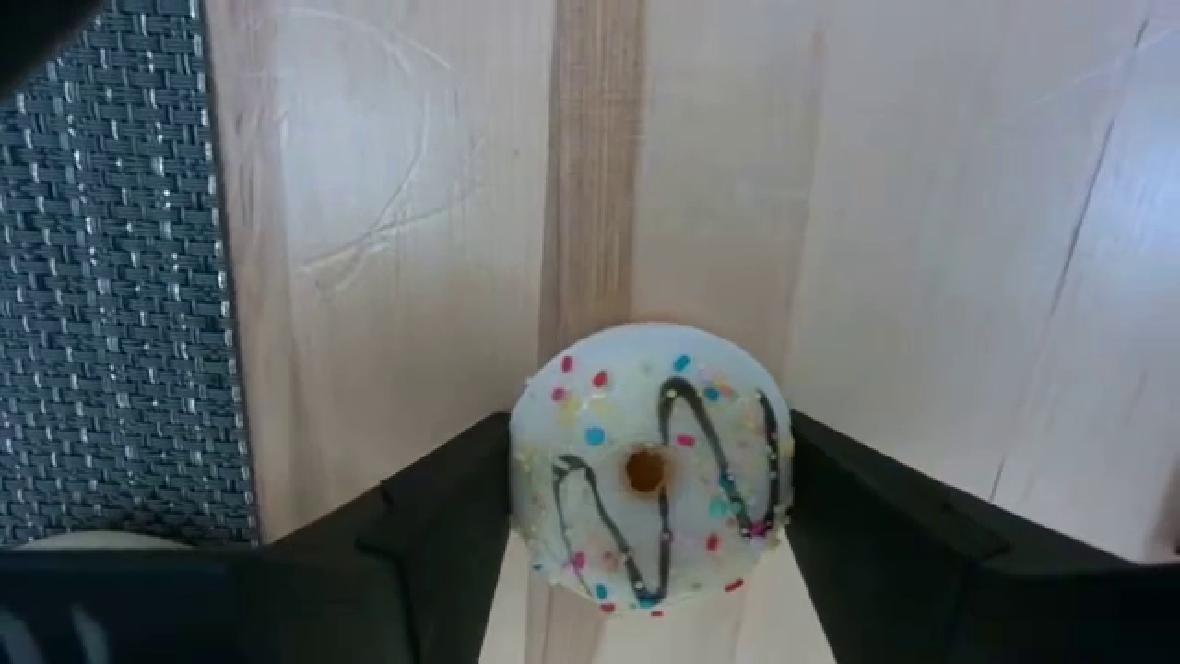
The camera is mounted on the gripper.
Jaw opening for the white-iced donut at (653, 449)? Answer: Approximately 44 millimetres.
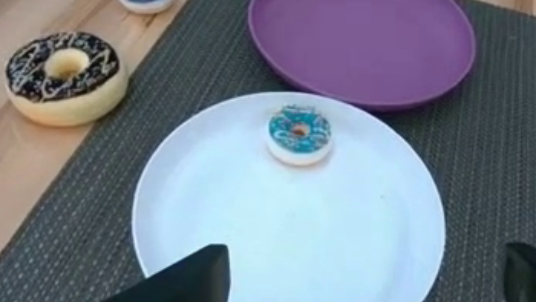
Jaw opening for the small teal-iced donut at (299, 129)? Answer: Approximately 45 millimetres.
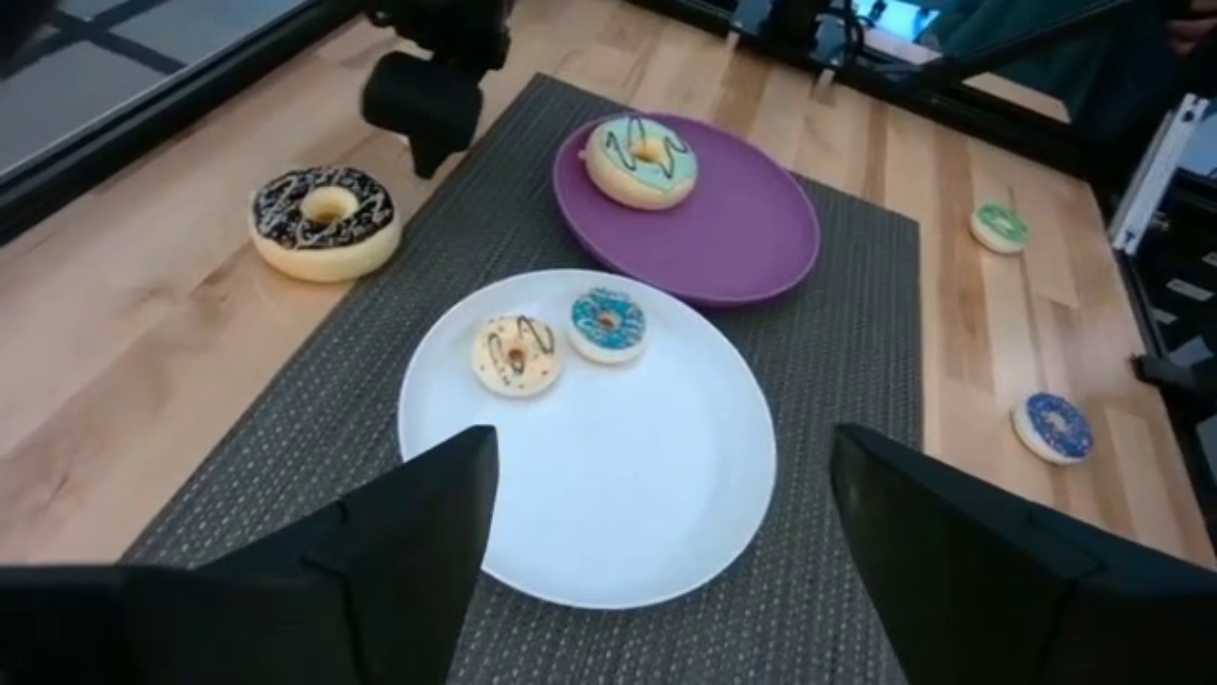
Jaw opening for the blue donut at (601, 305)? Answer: Approximately 42 millimetres.
